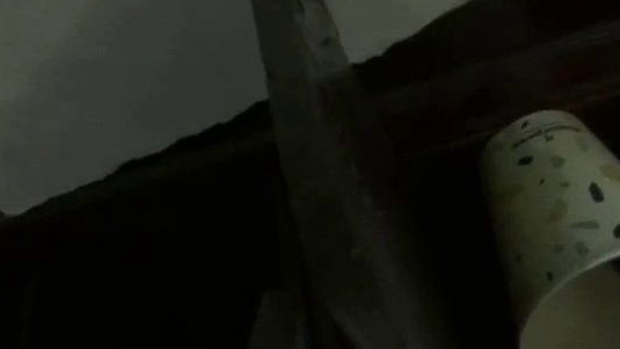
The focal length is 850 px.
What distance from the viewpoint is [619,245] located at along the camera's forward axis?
311mm

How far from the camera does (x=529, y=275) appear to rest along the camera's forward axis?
33.3cm

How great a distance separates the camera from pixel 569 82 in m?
0.398

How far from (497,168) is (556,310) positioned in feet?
0.259

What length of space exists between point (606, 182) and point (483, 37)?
0.087 metres

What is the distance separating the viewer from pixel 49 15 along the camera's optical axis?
1.141 ft

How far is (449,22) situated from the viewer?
14.76 inches

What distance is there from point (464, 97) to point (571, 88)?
53 millimetres

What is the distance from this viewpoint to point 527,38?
0.386 meters

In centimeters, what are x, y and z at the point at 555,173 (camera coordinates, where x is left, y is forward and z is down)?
(-10.6, 36.0, -0.1)

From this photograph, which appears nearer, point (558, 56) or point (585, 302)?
point (585, 302)

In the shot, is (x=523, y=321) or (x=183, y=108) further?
(x=183, y=108)

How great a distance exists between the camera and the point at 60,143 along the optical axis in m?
0.384

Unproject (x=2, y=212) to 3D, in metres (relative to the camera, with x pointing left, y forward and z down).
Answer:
(0.140, 0.404, 0.018)

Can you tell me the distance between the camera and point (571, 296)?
13.55 inches

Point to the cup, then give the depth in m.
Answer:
[582,204], 0.338 m

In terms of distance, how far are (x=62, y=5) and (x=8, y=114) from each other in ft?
0.187
